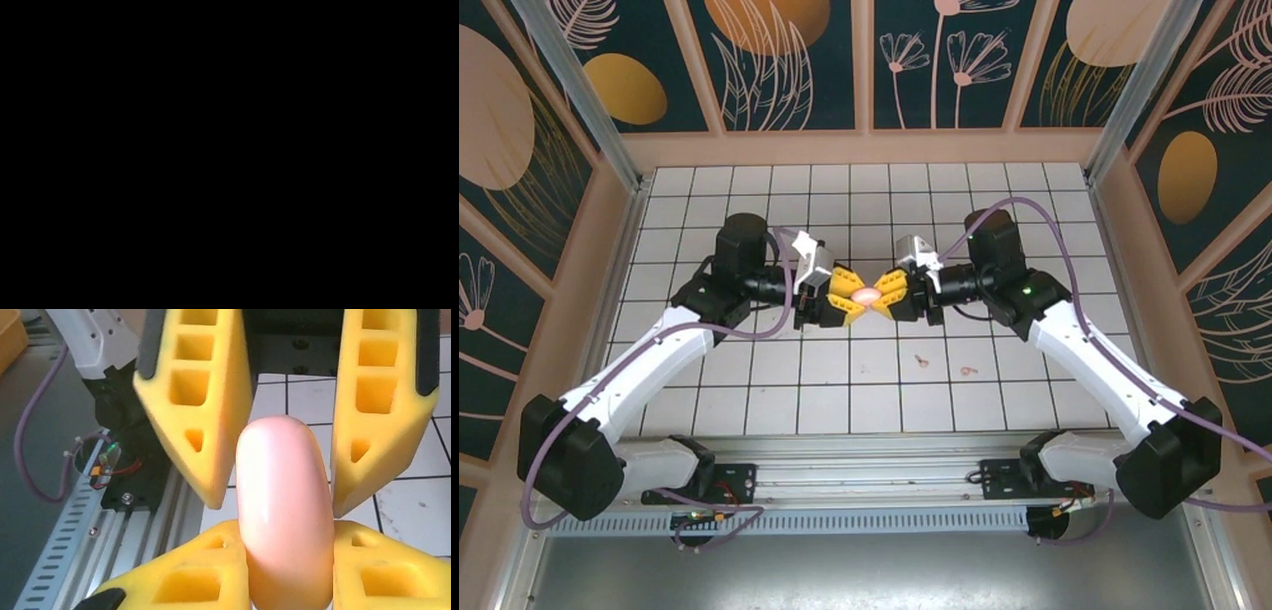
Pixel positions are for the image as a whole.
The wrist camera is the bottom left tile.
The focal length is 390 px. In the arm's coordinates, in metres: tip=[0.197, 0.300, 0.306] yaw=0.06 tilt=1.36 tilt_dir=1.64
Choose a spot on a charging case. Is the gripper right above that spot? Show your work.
Charging case: pixel (281, 497)
Going straight down, the gripper lands at: (289, 546)
Error right in the picture: about -0.001 m
Error up in the picture: about -0.003 m
Picture right, in the arm's axes = (cos(yaw), sin(yaw)) = (cos(0.06), sin(0.06)) = (0.998, 0.060)
Picture up, in the arm's axes = (-sin(yaw), cos(yaw)) = (-0.060, 0.998)
Move = error right * picture right + error up * picture up = -0.001 * (0.998, 0.060) + (-0.003) * (-0.060, 0.998) = (-0.001, -0.003) m
Target = tip + move = (0.197, 0.300) + (-0.001, -0.003) = (0.196, 0.297) m
Distance to move = sqrt((-0.001)^2 + (-0.003)^2) = 0.003 m
Lined up (within 0.02 m)? 0.003 < 0.02, so yes
